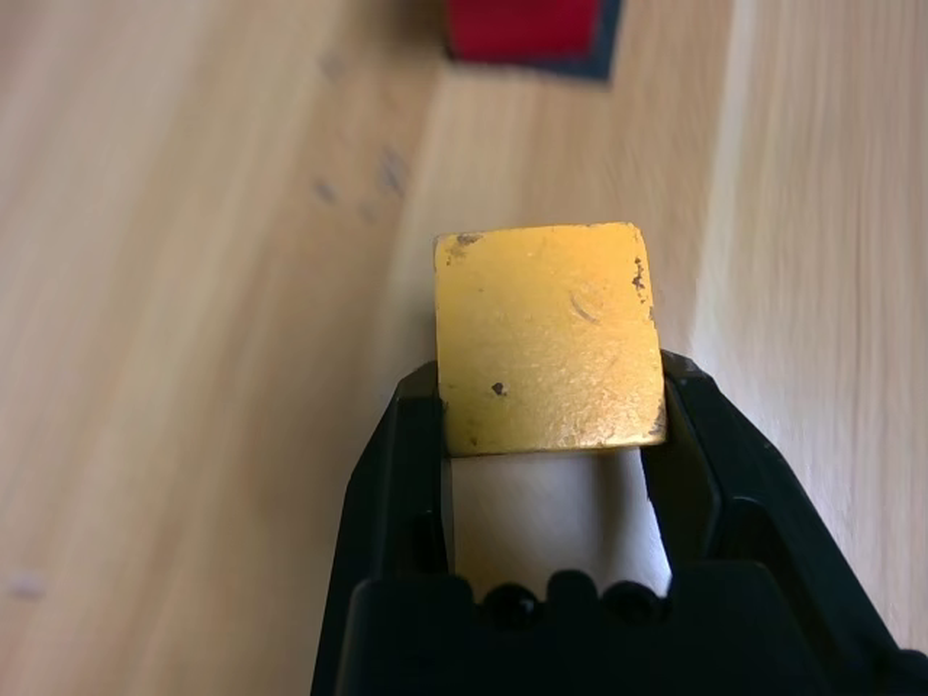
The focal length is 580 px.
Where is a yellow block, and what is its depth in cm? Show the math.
Pixel: (548, 335)
Edge pixels: (435, 346), (657, 333)
Size in pixels = √((657 - 435)² + (346 - 333)²) = 222 px
Physical size ≈ 4.3 cm
Distance = focal length · physical size / size in pixels = 580 · 4.3 / 222 = 11.2 cm
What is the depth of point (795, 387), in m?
0.14
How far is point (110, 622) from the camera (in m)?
0.14
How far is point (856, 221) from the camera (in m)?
0.15
